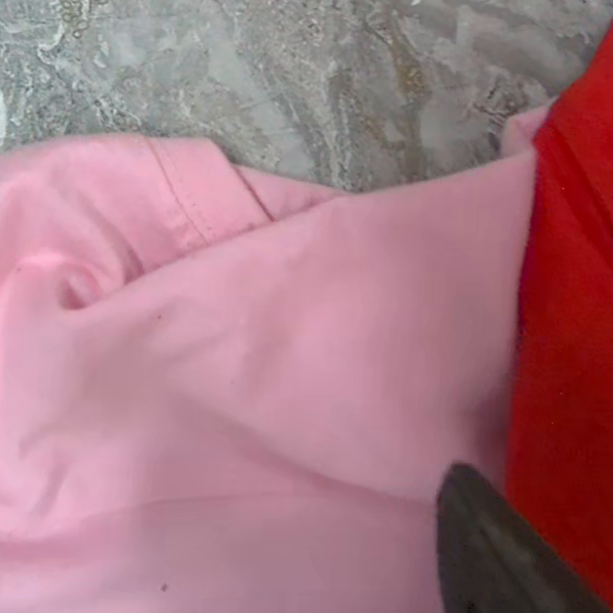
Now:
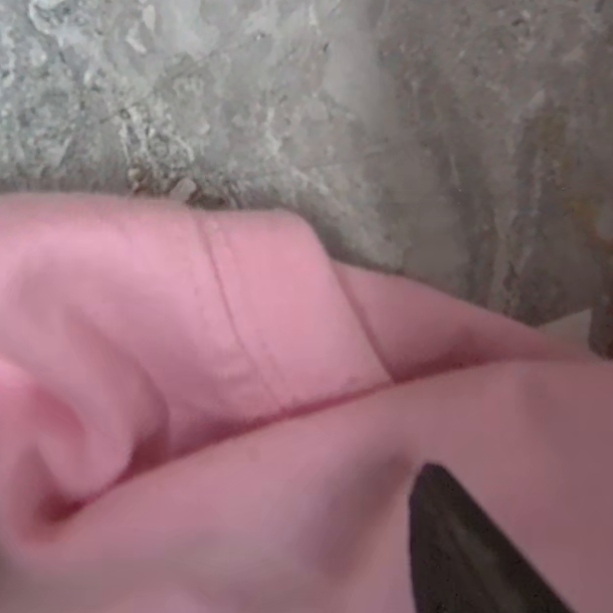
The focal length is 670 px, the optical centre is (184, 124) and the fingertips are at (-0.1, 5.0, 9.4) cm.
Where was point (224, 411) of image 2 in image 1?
[174, 252]
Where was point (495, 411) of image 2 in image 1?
[335, 222]
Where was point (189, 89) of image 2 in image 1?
[133, 84]
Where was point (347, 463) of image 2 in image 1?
[251, 261]
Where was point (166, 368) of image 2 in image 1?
[137, 228]
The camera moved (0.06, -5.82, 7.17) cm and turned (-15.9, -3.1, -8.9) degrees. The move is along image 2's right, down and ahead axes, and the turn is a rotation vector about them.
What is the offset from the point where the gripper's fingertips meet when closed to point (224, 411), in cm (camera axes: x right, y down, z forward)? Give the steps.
In image 1: (174, 252)
Lens distortion: small
Corrected for the turn = (174, 252) rotated by (15.9, 3.1, 8.9) degrees = (205, 65)
Parallax in y = 65 - 411 = -346 px
Pixels from centre = 65 - 124 = -59 px
Depth = (focal length * move down - pixels from centre * move ahead) / parallax = (670 * (-5.82) - (-59) * 7.17) / (-346) = (-3899.4 - (-423.03)) / (-346) = -3476.37 / (-346) = 10.0 cm
Right of the camera ≈ 0.6 cm
Down from the camera ≈ 4.1 cm
Offset = (right, down, depth) - fingertips = (0.6, 4.1, 10.0) - (-0.1, 5.0, 9.4) = (0.7, -0.9, 0.6) cm
Is that point where the fingertips would close? maybe
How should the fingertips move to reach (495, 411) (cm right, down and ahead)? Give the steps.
In image 1: (335, 222)
Lens distortion: small
Corrected for the turn = (335, 222) rotated by (15.9, 3.1, 8.9) degrees = (370, 61)
Parallax in y = 61 - 411 = -350 px
Pixels from centre = 61 - 124 = -63 px
Depth = (focal length * move down - pixels from centre * move ahead) / parallax = (670 * (-5.82) - (-63) * 7.17) / (-350) = (-3899.4 - (-451.71)) / (-350) = -3447.69 / (-350) = 9.9 cm
Right of the camera ≈ 4.6 cm
Down from the camera ≈ 4.0 cm
Offset = (right, down, depth) - fingertips = (4.6, 4.0, 9.9) - (-0.1, 5.0, 9.4) = (4.7, -1.0, 0.5) cm
Is that point where the fingertips would close? maybe
